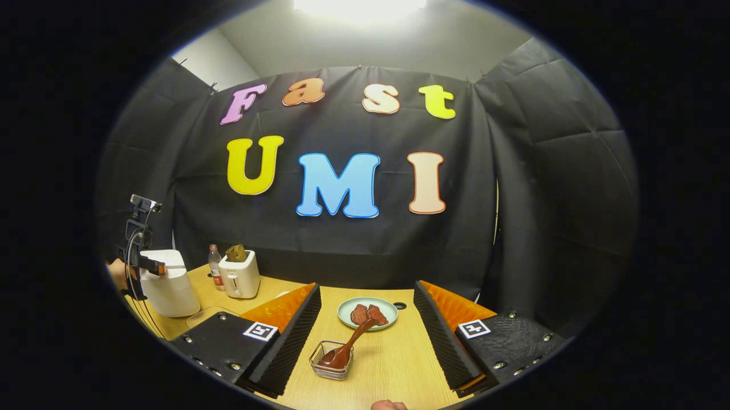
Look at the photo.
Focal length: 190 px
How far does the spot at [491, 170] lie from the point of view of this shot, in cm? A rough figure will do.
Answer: 72 cm
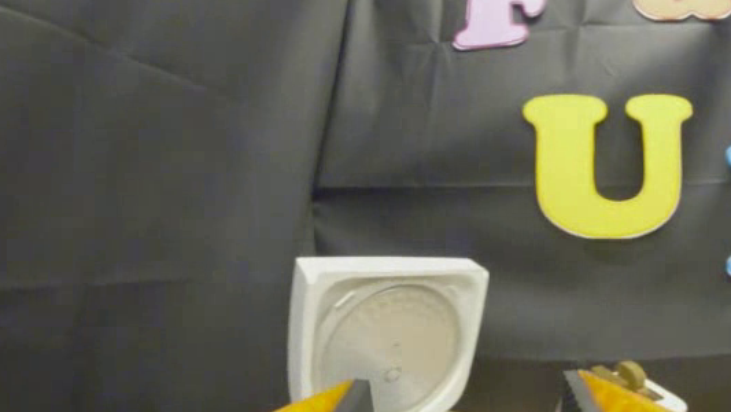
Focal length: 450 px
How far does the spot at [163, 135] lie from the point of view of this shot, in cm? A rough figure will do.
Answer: 78 cm
